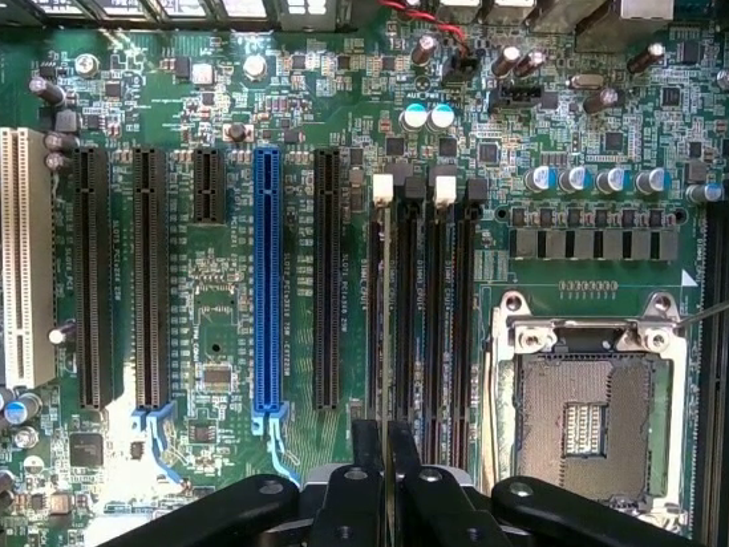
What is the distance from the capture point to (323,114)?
18.4cm

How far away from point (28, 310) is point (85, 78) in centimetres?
8.2

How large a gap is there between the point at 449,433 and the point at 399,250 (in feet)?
0.226

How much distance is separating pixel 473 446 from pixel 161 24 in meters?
0.186

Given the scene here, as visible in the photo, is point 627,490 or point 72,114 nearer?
point 72,114

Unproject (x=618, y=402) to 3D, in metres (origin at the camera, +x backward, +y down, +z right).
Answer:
(-0.195, 0.048, 0.093)

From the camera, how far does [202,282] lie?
184 millimetres

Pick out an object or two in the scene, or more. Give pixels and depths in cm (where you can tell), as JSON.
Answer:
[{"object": "ram", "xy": [387, 324]}, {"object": "empty processor socket", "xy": [582, 418], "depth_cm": 19.4}]

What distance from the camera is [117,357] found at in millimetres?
182

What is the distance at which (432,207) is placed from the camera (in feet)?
0.602

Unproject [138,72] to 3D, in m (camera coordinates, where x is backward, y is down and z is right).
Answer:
(-0.179, -0.070, -0.079)

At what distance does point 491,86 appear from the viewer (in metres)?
0.187

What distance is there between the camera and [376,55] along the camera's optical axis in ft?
0.605

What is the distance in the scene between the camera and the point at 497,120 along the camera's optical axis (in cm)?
18.9

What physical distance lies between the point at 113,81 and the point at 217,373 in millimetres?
109

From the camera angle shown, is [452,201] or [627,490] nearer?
[452,201]

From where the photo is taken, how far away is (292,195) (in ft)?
0.606
